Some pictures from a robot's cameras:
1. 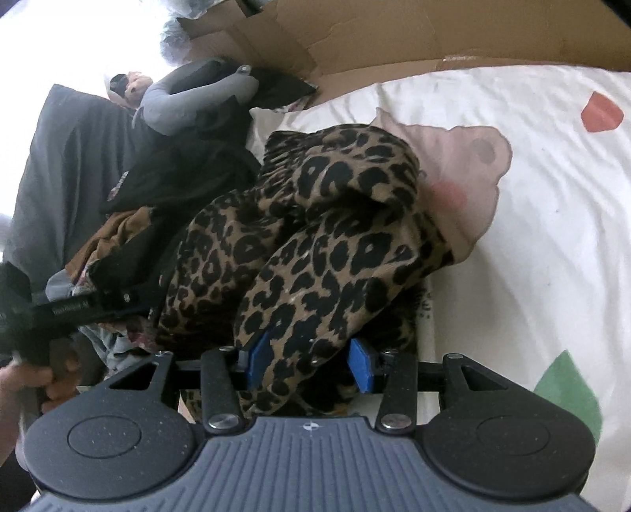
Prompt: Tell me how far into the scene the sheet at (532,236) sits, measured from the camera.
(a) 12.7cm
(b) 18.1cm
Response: b

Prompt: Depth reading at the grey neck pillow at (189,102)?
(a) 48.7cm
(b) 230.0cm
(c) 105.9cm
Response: a

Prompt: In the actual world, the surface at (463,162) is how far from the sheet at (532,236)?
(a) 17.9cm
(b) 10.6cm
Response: b

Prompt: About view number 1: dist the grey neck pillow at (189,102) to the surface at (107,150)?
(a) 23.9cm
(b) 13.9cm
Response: a

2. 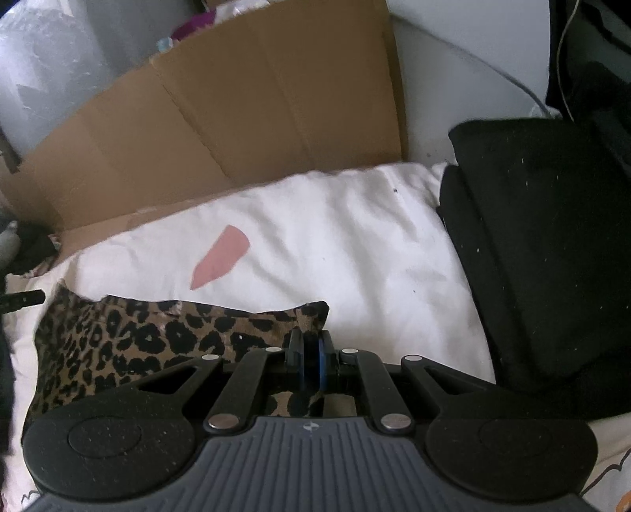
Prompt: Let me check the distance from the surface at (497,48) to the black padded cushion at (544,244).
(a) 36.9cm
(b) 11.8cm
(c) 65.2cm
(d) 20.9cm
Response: d

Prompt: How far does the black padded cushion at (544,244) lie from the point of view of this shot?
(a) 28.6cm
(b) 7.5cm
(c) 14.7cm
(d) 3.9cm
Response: c

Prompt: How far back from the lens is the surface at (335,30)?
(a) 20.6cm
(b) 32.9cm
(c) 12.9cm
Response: a

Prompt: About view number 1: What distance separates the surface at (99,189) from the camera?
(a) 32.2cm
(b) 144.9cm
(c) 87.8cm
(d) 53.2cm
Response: d

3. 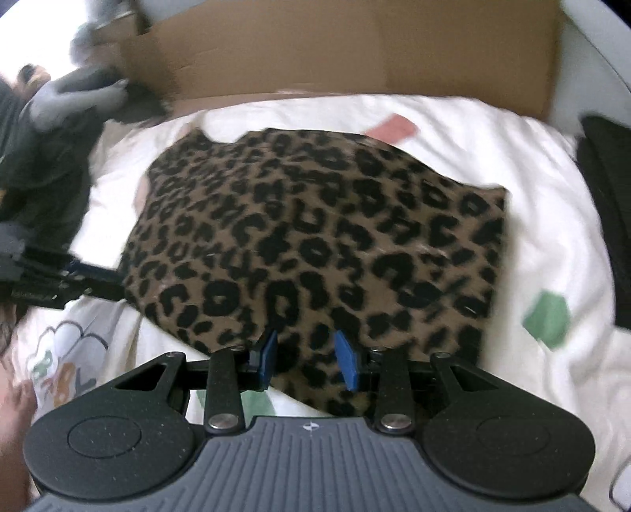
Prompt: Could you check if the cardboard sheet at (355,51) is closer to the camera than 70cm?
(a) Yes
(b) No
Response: a

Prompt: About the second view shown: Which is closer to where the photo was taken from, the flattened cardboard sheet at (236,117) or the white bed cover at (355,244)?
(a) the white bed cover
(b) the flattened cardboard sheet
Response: a

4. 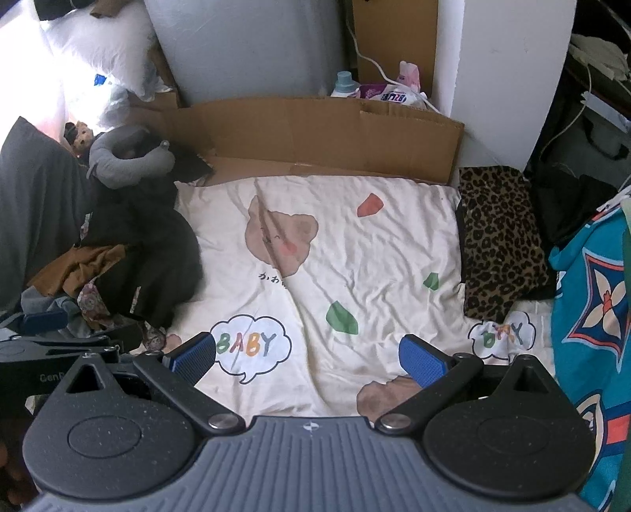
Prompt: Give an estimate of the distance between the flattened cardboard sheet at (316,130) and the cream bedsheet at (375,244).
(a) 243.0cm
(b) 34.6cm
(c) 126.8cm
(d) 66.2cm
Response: b

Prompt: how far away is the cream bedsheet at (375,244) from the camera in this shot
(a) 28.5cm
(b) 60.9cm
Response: b

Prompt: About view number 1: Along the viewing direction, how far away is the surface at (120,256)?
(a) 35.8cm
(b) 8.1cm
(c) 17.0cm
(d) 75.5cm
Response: a

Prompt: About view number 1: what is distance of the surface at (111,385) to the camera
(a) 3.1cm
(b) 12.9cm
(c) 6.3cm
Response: c

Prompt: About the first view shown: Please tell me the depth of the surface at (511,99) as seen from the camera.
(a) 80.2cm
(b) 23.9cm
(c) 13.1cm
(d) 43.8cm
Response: b

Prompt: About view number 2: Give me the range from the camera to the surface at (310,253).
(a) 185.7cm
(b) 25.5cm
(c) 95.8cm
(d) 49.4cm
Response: b

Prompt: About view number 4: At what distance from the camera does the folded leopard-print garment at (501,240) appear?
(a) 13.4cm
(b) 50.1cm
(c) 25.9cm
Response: b

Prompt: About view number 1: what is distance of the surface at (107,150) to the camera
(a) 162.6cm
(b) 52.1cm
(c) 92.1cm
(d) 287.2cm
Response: b

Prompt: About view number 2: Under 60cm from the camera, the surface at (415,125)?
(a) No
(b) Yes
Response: b

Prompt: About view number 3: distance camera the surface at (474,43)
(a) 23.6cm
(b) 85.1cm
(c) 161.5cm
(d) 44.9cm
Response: a

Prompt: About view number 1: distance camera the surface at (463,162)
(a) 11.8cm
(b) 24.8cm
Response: b

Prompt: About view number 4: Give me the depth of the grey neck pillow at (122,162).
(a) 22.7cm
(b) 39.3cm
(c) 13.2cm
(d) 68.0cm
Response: d

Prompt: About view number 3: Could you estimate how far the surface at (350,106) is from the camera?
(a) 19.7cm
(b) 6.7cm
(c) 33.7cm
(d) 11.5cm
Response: c

